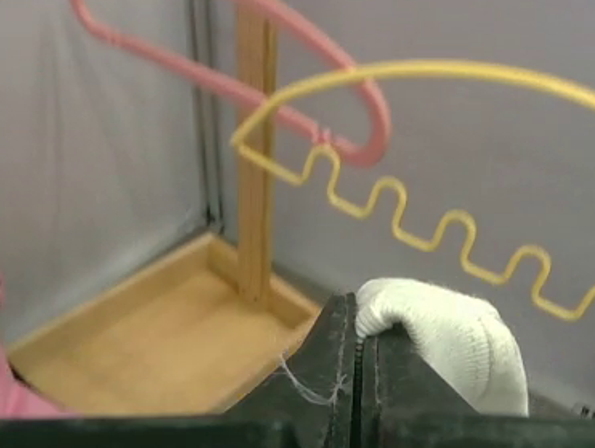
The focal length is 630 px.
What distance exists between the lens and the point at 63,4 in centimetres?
72.6

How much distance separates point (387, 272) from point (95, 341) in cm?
40.5

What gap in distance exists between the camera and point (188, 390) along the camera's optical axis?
0.760 meters

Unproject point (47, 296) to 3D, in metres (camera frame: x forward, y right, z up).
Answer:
(0.870, -0.330, -0.097)

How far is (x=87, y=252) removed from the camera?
900 mm

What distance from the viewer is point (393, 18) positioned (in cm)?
71.8

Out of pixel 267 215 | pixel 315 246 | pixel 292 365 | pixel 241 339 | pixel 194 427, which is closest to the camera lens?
pixel 194 427

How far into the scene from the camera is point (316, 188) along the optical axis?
0.923 m

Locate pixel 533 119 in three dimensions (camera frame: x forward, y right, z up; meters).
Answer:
(0.668, 0.258, 0.115)

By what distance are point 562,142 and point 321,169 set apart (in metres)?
0.350

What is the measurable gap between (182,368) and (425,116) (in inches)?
16.85

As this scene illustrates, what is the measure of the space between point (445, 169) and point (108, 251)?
1.618ft

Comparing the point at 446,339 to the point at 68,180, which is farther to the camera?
the point at 68,180

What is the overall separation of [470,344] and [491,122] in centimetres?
62.3

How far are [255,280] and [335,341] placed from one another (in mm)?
720

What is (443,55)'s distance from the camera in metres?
0.701

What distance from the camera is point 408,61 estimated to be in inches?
28.87

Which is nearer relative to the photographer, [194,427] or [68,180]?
[194,427]

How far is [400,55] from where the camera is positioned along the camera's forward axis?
0.735 metres

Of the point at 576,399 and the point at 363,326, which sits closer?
the point at 363,326

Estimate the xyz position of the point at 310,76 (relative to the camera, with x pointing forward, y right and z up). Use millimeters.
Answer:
(834, 18, 193)

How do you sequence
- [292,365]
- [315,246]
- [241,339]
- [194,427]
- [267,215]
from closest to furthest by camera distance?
[194,427] → [292,365] → [267,215] → [241,339] → [315,246]

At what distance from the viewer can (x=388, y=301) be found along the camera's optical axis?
0.389 ft
